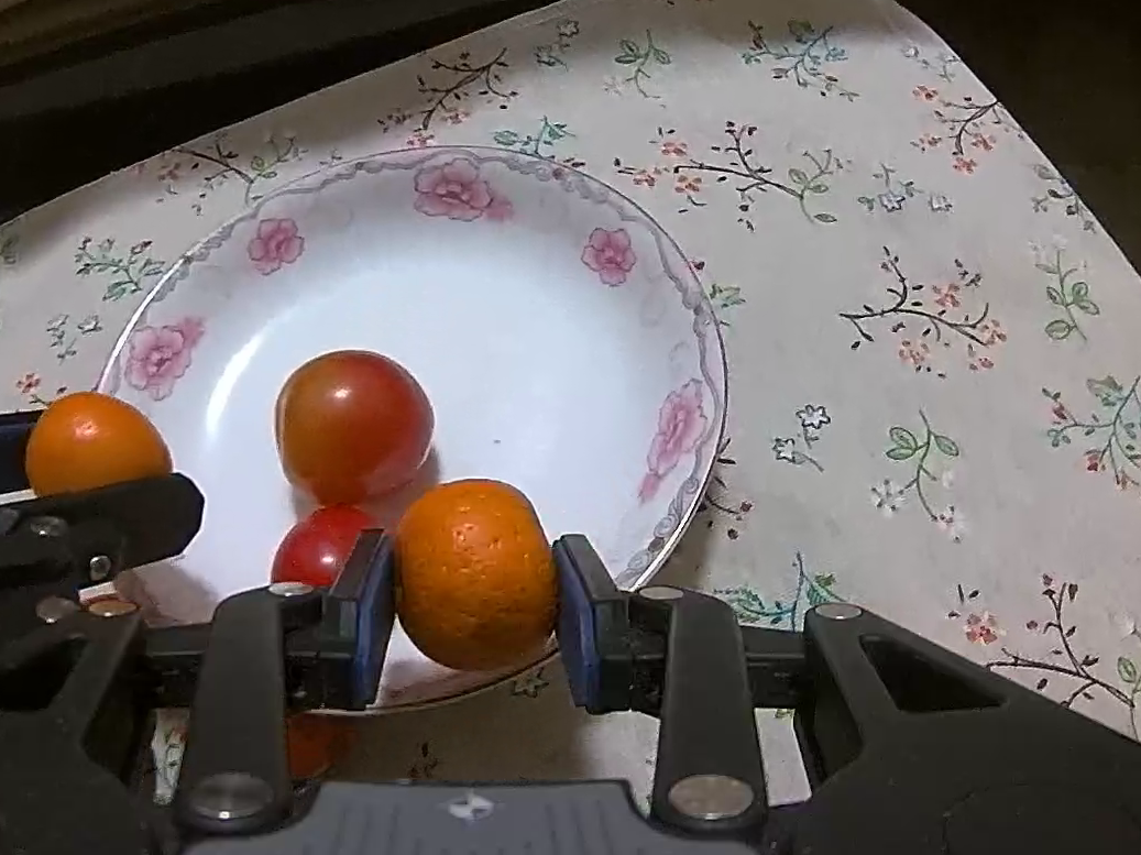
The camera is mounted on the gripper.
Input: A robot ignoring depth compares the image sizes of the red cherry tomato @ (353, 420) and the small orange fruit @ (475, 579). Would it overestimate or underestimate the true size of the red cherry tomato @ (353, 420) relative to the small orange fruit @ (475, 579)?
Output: Underestimate.
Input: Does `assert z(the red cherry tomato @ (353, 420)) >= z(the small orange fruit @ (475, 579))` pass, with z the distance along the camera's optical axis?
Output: Yes.
